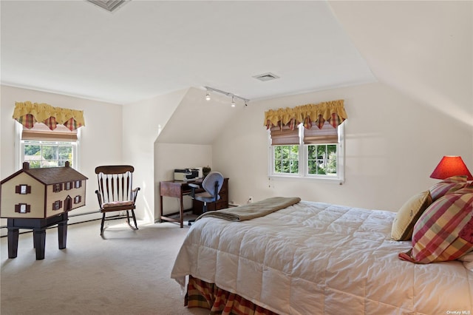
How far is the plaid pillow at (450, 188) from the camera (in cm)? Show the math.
Opposite edges: (429, 194), (466, 177)
Actual size ~ 26.2 cm
Apparent size = sqrt((466 - 429)**2 + (194 - 177)**2) = 41 px
Focal length ~ 260 px
Distance from the camera = focal length * actual size / apparent size = 260 * 26.2 / 41 = 166.1 cm
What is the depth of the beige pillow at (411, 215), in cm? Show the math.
Opposite edges: (427, 189), (396, 241)
Actual size ~ 38.1 cm
Apparent size = sqrt((427 - 396)**2 + (241 - 189)**2) = 61 px
Distance from the camera = focal length * actual size / apparent size = 260 * 38.1 / 61 = 162.4 cm
